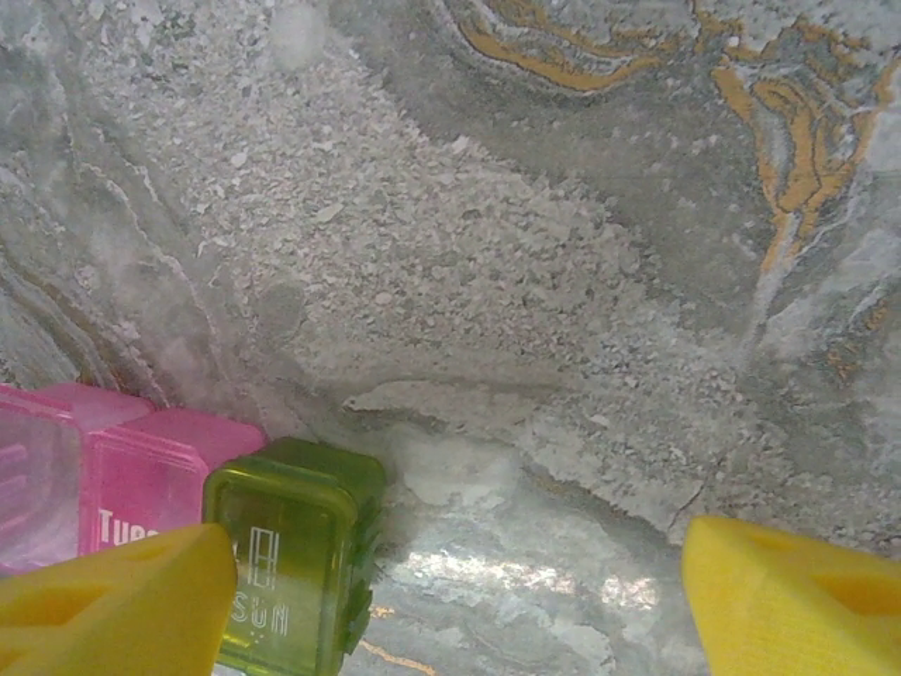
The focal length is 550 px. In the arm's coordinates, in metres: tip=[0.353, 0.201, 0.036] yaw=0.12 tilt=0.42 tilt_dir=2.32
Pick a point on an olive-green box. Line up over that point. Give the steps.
Olive-green box: pixel (289, 556)
Spot straight below the gripper: (482, 501)
Gap right in the image ≈ -0.030 m
Gap up in the image ≈ -0.002 m
Image right, in the arm's axes = (cos(yaw), sin(yaw)) = (cos(0.12), sin(0.12)) = (0.993, 0.120)
Image up, in the arm's axes = (-sin(yaw), cos(yaw)) = (-0.120, 0.993)
Move = gap right × image right + gap up × image up = -0.030 × (0.993, 0.120) + (-0.002) × (-0.120, 0.993) = (-0.030, -0.006) m
Goal = tip + move = (0.353, 0.201) + (-0.030, -0.006) = (0.323, 0.195) m
Distance to move = √((-0.030)² + (-0.006)²) = 0.031 m
Lined up already (within 0.02 m)? 0.031 ≥ 0.02, so no
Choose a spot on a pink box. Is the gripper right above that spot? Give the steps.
Pink box: pixel (155, 472)
Spot straight below the gripper: (482, 501)
Gap right in the image ≈ -0.059 m
Gap up in the image ≈ 0.010 m
Image right, in the arm's axes = (cos(yaw), sin(yaw)) = (cos(0.12), sin(0.12)) = (0.993, 0.120)
Image up, in the arm's axes = (-sin(yaw), cos(yaw)) = (-0.120, 0.993)
Move = gap right × image right + gap up × image up = -0.059 × (0.993, 0.120) + 0.010 × (-0.120, 0.993) = (-0.060, 0.003) m
Goal = tip + move = (0.353, 0.201) + (-0.060, 0.003) = (0.293, 0.204) m
Distance to move = √((-0.060)² + 0.003²) = 0.060 m
Lined up (within 0.02 m)? 0.060 ≥ 0.02, so no
